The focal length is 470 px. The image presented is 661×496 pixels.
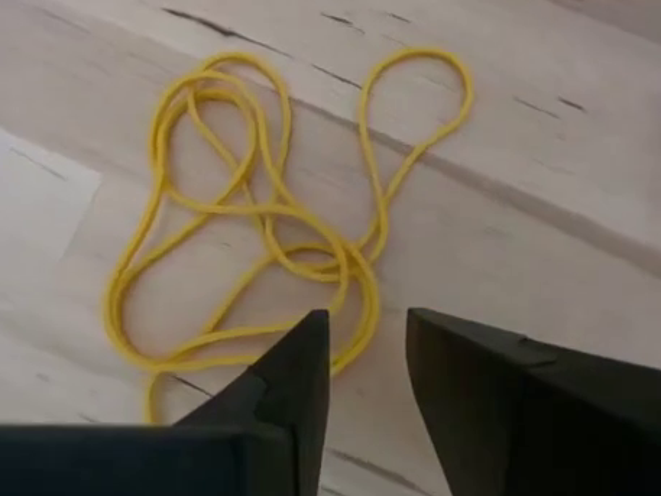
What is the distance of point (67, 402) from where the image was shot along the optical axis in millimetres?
130

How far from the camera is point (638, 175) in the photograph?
0.13 m

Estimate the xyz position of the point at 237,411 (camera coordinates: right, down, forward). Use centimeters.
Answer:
(-1.2, 2.2, 6.3)

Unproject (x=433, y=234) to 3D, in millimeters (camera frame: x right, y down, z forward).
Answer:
(29, -4, 133)

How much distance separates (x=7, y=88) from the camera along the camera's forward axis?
0.14m

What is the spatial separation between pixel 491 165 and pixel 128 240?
10.7cm

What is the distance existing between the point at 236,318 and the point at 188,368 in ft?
0.06

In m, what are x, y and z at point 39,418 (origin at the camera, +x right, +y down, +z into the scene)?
(-0.082, 0.048, 0.129)

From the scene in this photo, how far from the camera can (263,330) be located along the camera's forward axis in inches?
5.11

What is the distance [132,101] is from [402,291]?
9.8 centimetres

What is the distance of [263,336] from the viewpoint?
0.430 feet

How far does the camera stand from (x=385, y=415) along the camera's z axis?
12.8cm

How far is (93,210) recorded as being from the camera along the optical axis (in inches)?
5.37

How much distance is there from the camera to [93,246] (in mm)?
135

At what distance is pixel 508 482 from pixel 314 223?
0.268 ft

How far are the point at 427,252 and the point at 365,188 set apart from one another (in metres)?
0.03

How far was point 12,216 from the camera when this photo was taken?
0.14 meters

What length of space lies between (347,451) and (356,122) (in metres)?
0.09
